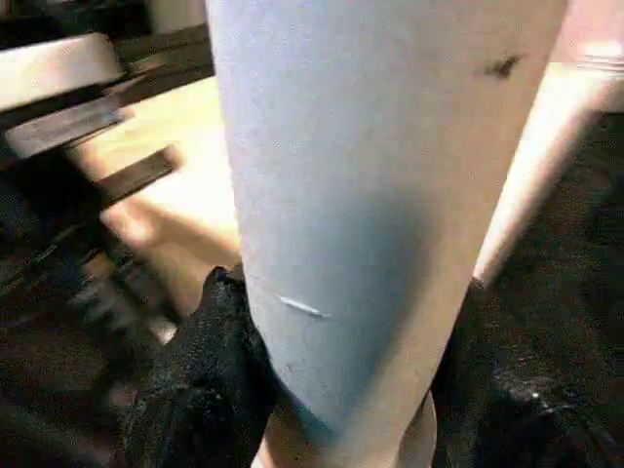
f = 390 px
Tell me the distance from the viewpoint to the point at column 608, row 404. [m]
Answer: Approximately 0.163 metres
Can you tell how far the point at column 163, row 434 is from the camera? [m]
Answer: Approximately 0.056 metres
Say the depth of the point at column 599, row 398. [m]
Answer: Approximately 0.165 metres
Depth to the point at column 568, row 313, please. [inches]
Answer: Approximately 7.8 inches
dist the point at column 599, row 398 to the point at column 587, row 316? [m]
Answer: Approximately 0.045 metres
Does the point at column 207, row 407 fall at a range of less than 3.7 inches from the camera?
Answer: Yep
